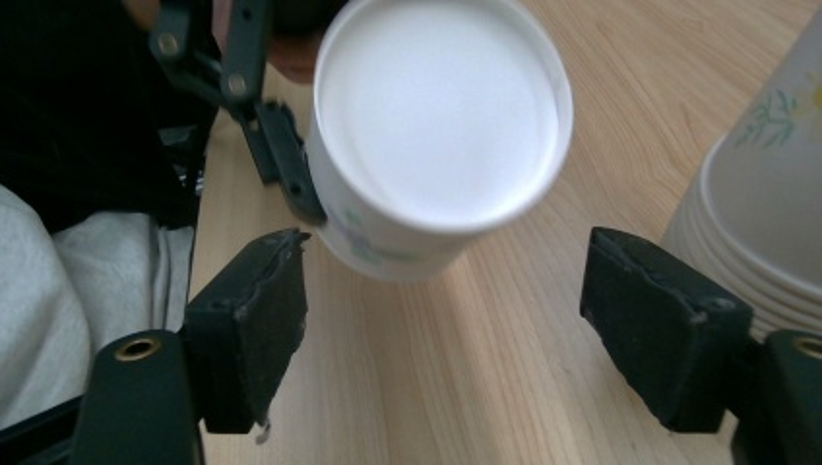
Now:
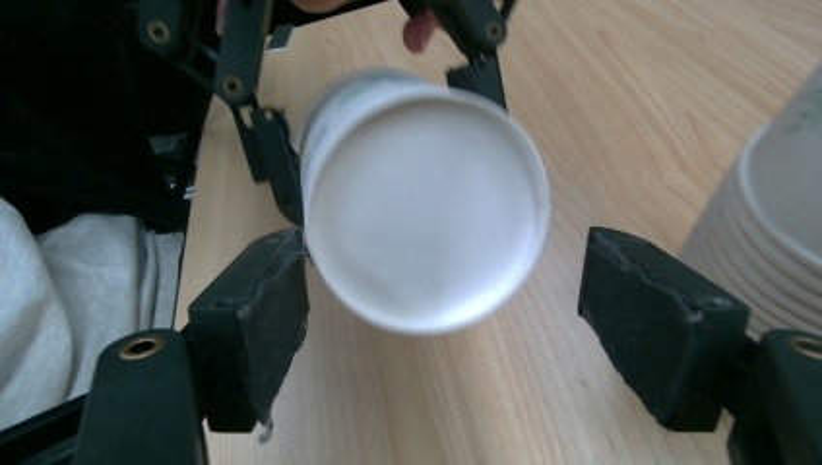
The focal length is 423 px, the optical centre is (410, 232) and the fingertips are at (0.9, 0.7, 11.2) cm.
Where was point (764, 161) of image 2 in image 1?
[719, 171]
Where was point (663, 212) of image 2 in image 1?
[653, 206]
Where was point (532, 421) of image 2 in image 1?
[516, 407]
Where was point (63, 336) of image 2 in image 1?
[80, 328]
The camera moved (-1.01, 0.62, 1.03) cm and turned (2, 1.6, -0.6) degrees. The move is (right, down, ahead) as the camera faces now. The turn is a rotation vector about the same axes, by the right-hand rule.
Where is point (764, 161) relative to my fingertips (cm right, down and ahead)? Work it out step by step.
In image 1: (719, 171)
Lens distortion: small
Without the rotation = (719, 171) rotated by (-2, -1.6, 0.6) degrees = (701, 190)
Disparity in x = 701 − 764 = -63 px
Pixels from centre = 701 − 410 = 291 px
Depth = (focal length × move right − pixels from centre × move ahead) / disparity = (423 × (-1.01) − 291 × 1.03) / (-63) = (-427.23 − 299.73) / (-63) = -726.96 / (-63) = 11.5 cm
Right of the camera ≈ 9.8 cm
Down from the camera ≈ -1.9 cm
Offset = (right, down, depth) − fingertips = (9.8, -1.9, 11.5) − (0.9, 0.7, 11.2) = (8.9, -2.6, 0.3) cm
Between the fingers? no
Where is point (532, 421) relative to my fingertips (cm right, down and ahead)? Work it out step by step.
In image 1: (516, 407)
Lens distortion: small
Without the rotation = (516, 407) rotated by (-2, -1.6, 0.6) degrees = (503, 424)
Disparity in x = 503 − 532 = -29 px
Pixels from centre = 503 − 410 = 93 px
Depth = (focal length × move right − pixels from centre × move ahead) / disparity = (423 × (-1.01) − 93 × 1.03) / (-29) = (-427.23 − 95.79) / (-29) = -523.02 / (-29) = 18.0 cm
Right of the camera = (x − centre x) × depth / focal length = (532 − 410) × 18.0 / 423 = 5.2 cm
Down from the camera = (y − centre y) × depth / focal length = (421 − 232) × 18.0 / 423 = 8.0 cm
Offset = (right, down, depth) − fingertips = (5.2, 8.0, 18.0) − (0.9, 0.7, 11.2) = (4.3, 7.3, 6.8) cm
Between the fingers? no
